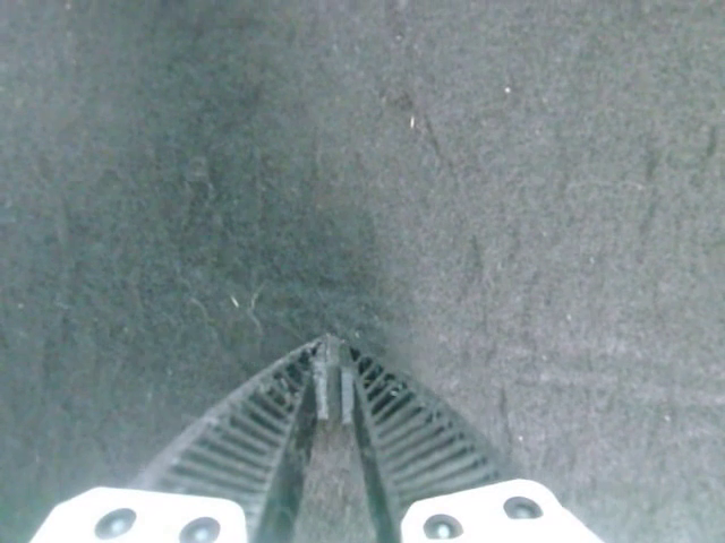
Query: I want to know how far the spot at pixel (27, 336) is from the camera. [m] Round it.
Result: approximately 0.14 m
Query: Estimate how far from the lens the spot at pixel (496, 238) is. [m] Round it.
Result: approximately 0.13 m
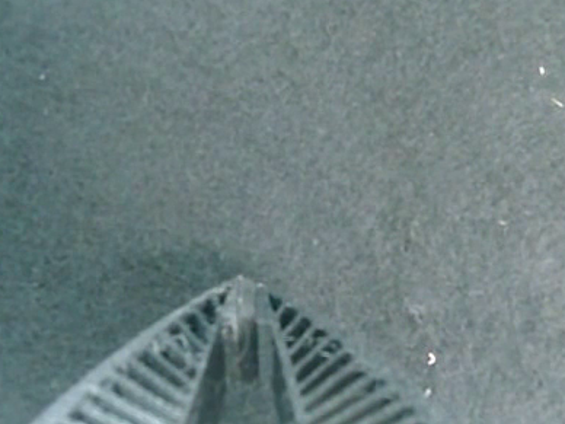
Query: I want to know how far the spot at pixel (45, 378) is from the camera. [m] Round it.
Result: approximately 0.15 m
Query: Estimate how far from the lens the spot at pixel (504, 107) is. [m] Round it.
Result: approximately 0.14 m
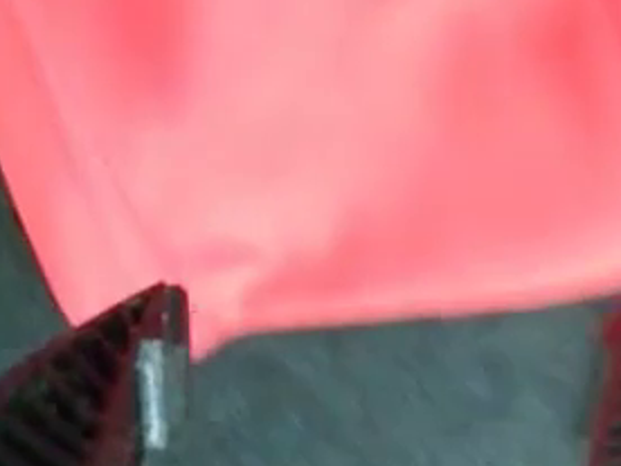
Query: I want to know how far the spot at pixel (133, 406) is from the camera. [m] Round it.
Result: approximately 0.12 m
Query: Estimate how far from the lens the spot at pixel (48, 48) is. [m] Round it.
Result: approximately 0.16 m
